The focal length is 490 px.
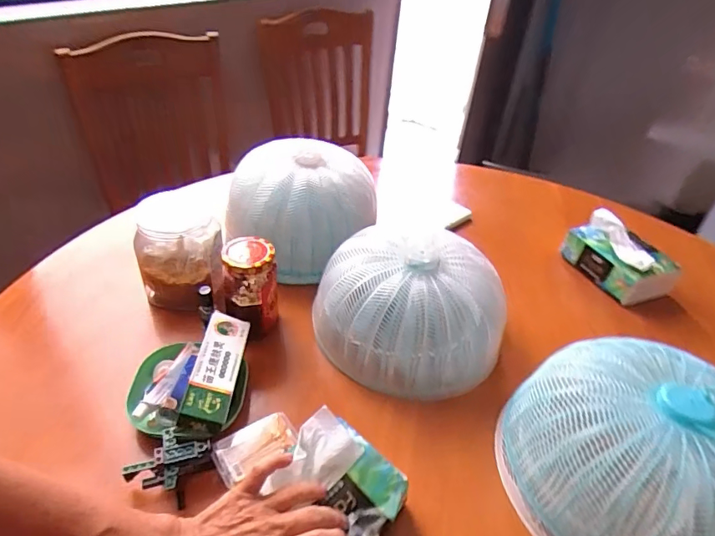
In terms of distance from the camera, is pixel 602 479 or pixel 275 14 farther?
pixel 275 14

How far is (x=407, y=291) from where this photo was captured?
57.3cm

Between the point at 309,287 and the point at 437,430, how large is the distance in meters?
0.28

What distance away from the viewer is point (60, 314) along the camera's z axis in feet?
4.58

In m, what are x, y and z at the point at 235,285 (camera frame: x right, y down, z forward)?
(-0.148, 0.022, 0.579)

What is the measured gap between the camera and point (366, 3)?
1.74 m

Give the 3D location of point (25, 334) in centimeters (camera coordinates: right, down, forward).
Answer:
(-101.9, 20.4, 140.1)

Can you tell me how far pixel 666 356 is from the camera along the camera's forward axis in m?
0.50

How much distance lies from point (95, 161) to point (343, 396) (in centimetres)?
118.0

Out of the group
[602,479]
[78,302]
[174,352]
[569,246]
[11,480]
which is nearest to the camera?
[11,480]

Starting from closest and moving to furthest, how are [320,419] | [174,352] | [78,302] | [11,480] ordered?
[11,480]
[320,419]
[174,352]
[78,302]

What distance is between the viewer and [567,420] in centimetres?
45.8

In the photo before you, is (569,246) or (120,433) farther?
(120,433)

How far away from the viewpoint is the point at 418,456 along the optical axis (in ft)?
1.71

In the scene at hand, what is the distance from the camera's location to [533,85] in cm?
247.3

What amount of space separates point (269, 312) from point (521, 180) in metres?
0.65

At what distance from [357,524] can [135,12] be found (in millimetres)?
1306

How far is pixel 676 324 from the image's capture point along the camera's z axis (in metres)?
0.78

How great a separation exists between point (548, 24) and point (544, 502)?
241.0cm

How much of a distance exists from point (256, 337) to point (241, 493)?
0.820 feet

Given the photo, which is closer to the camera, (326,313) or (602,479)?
(602,479)

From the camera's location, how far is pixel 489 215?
994mm

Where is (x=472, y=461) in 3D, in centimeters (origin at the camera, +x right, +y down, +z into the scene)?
(12.3, 21.0, 54.0)
